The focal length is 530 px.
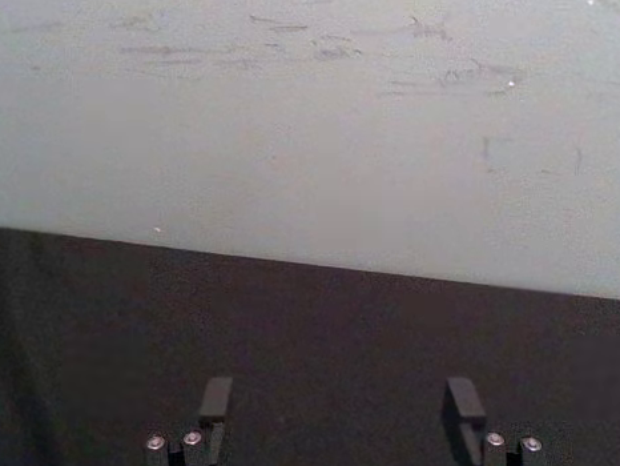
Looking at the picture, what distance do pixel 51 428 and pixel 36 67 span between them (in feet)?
0.880

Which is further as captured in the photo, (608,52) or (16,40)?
(16,40)

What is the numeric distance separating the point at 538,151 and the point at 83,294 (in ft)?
1.115

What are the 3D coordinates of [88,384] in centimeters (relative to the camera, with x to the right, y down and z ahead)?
(-13.0, 8.9, 30.8)

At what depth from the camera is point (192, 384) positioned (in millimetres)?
310

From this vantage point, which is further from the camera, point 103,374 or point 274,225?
point 274,225

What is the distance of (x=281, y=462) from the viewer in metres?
0.267

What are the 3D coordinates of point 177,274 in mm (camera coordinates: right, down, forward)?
(-102, 32, 405)

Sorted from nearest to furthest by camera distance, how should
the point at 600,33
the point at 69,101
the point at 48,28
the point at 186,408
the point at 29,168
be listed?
the point at 186,408, the point at 600,33, the point at 48,28, the point at 69,101, the point at 29,168

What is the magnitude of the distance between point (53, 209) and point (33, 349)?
167 millimetres

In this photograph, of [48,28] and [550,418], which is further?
[48,28]

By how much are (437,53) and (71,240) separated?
32.6 cm

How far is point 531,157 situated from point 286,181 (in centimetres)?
17.9

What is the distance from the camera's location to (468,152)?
37.1 cm

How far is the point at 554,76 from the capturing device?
0.337 m

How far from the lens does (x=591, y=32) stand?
321mm

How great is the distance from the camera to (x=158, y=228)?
45.0cm

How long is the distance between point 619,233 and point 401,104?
189 millimetres

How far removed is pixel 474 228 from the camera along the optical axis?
399 millimetres

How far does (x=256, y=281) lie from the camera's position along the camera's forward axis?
40.0cm

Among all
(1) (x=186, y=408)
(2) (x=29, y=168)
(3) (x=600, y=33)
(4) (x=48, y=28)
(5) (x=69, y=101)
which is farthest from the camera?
(2) (x=29, y=168)

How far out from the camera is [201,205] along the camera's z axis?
0.432 metres

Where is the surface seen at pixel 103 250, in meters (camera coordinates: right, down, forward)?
(-0.170, 0.015, 0.431)
